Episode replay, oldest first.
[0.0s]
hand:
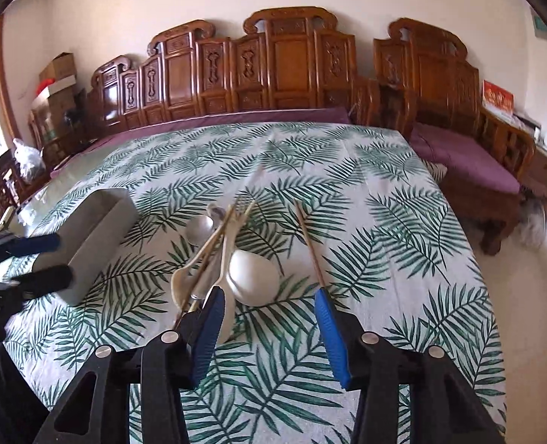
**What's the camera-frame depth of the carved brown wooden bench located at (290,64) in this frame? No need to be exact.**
106 cm

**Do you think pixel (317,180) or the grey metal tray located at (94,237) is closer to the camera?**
the grey metal tray located at (94,237)

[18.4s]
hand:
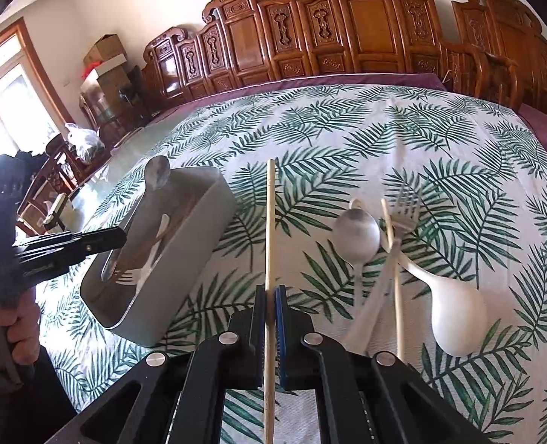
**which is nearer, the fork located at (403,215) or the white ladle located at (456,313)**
the white ladle

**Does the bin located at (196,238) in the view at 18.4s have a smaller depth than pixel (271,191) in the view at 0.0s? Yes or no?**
yes

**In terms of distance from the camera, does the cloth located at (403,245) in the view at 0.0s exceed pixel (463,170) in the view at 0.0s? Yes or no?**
no

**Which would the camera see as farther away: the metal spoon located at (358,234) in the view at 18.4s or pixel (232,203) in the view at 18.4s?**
pixel (232,203) in the view at 18.4s

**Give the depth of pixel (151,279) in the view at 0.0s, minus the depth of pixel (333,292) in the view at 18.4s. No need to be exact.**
8 cm

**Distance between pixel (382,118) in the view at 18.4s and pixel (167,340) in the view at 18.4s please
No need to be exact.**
44 cm

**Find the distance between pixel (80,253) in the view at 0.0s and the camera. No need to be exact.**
23 cm

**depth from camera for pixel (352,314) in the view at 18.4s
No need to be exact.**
16 cm

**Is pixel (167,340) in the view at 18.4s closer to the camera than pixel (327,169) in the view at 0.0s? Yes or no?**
yes

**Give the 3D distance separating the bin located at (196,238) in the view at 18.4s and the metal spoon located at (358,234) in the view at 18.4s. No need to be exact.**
15 cm

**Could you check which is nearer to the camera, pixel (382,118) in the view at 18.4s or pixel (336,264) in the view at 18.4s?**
pixel (336,264) in the view at 18.4s

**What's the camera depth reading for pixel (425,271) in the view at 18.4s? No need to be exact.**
15 cm

